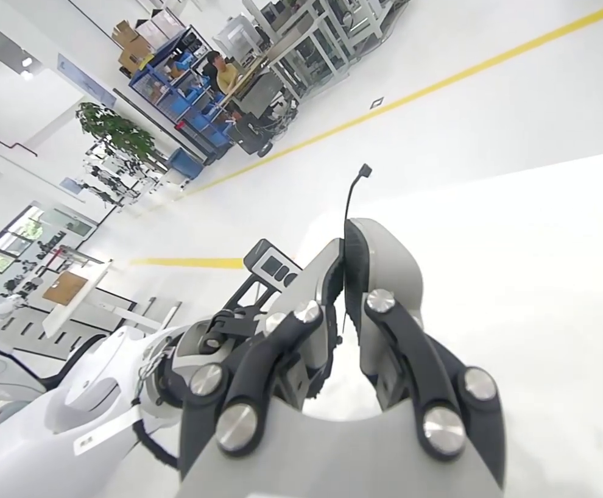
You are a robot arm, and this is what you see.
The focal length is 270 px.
> What's the camera's distance to pixel (x=39, y=164)? (in meters) Leave out the unit.
5.57
> What's the depth of pixel (x=566, y=248) in this frame? (in meters) Leave out the unit.
0.25
> Distance of pixel (x=352, y=60) relative to pixel (x=98, y=323)? (in meters) Leave out the unit.
4.09
